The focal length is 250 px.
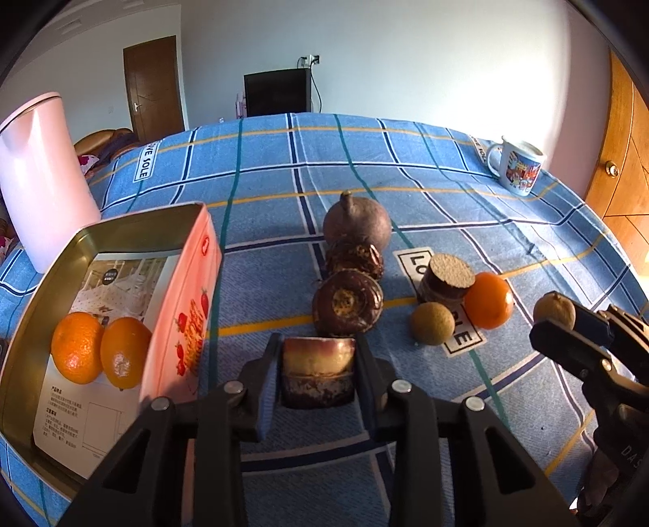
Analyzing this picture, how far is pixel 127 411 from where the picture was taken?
96mm

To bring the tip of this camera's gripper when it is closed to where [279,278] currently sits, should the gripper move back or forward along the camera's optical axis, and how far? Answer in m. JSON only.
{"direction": "forward", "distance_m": 0.043}

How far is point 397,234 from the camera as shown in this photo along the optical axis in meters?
0.214

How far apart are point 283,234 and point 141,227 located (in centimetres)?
12.6

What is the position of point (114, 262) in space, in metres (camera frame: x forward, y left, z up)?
(0.176, 0.192, 0.014)

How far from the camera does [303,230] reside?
0.214 metres

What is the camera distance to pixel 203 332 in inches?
5.35

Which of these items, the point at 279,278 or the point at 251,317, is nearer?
the point at 251,317

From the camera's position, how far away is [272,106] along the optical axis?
4.918 feet

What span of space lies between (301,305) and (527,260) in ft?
0.791

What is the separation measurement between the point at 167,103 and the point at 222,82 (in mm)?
1647

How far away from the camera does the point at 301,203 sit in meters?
0.246

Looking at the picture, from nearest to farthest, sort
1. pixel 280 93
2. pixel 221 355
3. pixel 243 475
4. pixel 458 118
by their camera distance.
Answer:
pixel 243 475 < pixel 221 355 < pixel 458 118 < pixel 280 93

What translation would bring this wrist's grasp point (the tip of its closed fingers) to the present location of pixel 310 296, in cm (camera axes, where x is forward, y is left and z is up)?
(3.2, 0.4, 2.2)

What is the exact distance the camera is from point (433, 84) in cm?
91.3

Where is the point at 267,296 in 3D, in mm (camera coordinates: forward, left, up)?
(162, 33, -13)

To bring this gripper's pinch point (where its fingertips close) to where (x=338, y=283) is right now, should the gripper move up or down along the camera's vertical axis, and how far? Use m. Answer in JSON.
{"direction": "up", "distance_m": 0.031}

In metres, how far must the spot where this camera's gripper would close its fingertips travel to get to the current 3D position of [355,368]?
0.034

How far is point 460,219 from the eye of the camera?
24.3 centimetres

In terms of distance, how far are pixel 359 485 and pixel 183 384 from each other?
96 millimetres

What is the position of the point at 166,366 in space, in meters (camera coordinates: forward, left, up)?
(0.088, 0.065, -0.039)

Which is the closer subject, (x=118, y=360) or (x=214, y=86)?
(x=118, y=360)

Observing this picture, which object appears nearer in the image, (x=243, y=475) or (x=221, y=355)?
(x=243, y=475)

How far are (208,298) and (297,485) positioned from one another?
0.406ft

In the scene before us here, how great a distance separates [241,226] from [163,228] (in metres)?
0.072

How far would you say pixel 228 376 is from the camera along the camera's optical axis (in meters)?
0.122

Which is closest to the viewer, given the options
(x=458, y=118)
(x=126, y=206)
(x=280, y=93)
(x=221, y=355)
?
(x=221, y=355)
